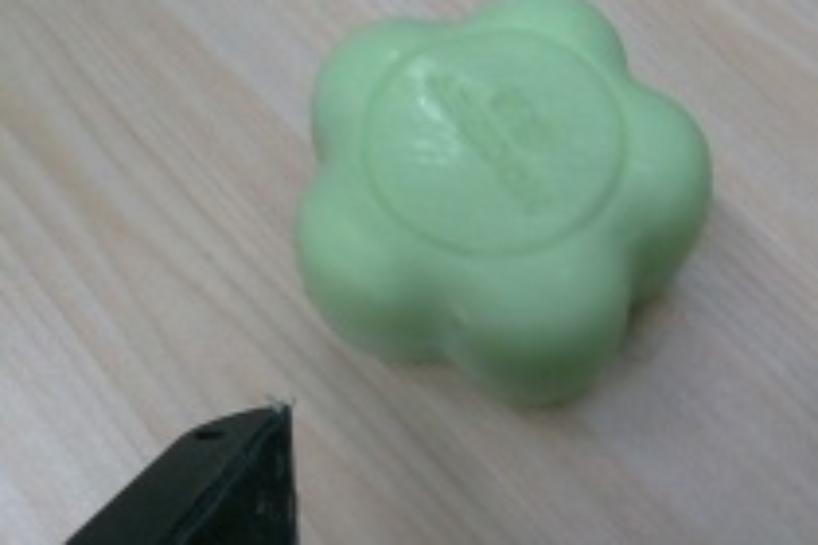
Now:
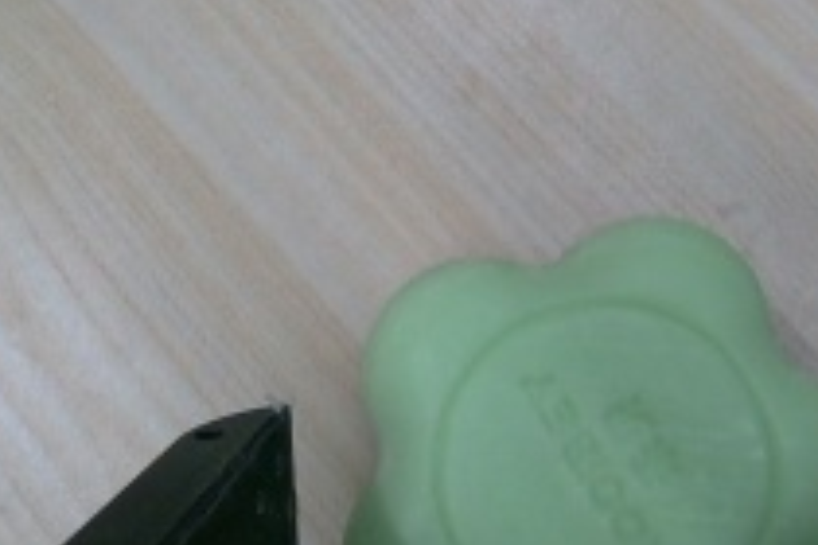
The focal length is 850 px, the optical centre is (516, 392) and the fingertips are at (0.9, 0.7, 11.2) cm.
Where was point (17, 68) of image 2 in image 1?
out of view
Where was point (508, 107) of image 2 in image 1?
out of view
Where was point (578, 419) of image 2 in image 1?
[471, 105]
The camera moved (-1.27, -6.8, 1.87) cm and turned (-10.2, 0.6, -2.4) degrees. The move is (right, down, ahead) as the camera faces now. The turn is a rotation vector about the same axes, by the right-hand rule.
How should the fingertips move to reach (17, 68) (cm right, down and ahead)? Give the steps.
Match in image 1: out of view, so can't triangulate
Depth by eye ≈ 13.8 cm
Right of the camera = (x − centre x) × depth ÷ focal length = (17 − 516) × 13.8 ÷ 850 = -8.1 cm
Down from the camera = (y − centre y) × depth ÷ focal length = (68 − 392) × 13.8 ÷ 850 = -5.3 cm
From the fingertips = (right, down, depth) − fingertips = (-8.1, -5.3, 13.8) − (0.9, 0.7, 11.2) = (-9.0, -6.0, 2.6) cm
Between the fingers? no
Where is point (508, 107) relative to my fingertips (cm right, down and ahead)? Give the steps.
Match in image 1: out of view, so can't triangulate
Depth by eye ≈ 14.0 cm
Right of the camera = (x − centre x) × depth ÷ focal length = (508 − 516) × 14.0 ÷ 850 = -0.1 cm
Down from the camera = (y − centre y) × depth ÷ focal length = (107 − 392) × 14.0 ÷ 850 = -4.7 cm
From the fingertips = (right, down, depth) − fingertips = (-0.1, -4.7, 14.0) − (0.9, 0.7, 11.2) = (-1.0, -5.4, 2.8) cm
Between the fingers? no
